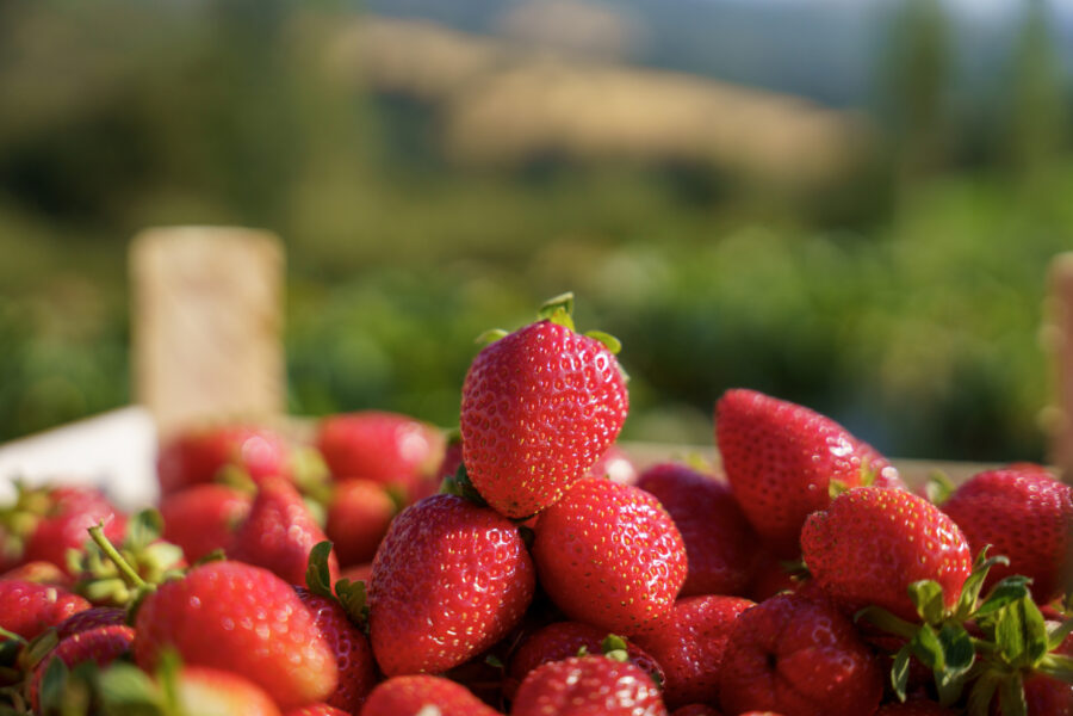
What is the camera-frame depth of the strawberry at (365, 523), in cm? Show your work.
Edges: (359, 478), (359, 565)
Physical size across the line of sight ~ 2.2 cm
Size in pixels = 565 - 478 = 87 px
Focal length ~ 1770 px
Depth = focal length * physical size / size in pixels = 1770 * 2.2 / 87 = 44.8 cm
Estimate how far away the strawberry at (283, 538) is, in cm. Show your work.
Edges: (288, 481), (249, 564)
Physical size across the line of sight ~ 2.1 cm
Size in pixels = sqrt((288 - 249)**2 + (564 - 481)**2) = 92 px
Depth = focal length * physical size / size in pixels = 1770 * 2.1 / 92 = 40.4 cm
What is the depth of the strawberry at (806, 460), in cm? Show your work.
Edges: (717, 401), (799, 536)
Physical size across the line of sight ~ 3.6 cm
Size in pixels = sqrt((799 - 717)**2 + (536 - 401)**2) = 158 px
Depth = focal length * physical size / size in pixels = 1770 * 3.6 / 158 = 40.3 cm
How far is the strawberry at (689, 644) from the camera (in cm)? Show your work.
Edges: (752, 601), (670, 707)
Physical size across the line of sight ~ 2.9 cm
Size in pixels = sqrt((752 - 670)**2 + (707 - 601)**2) = 134 px
Depth = focal length * physical size / size in pixels = 1770 * 2.9 / 134 = 38.3 cm
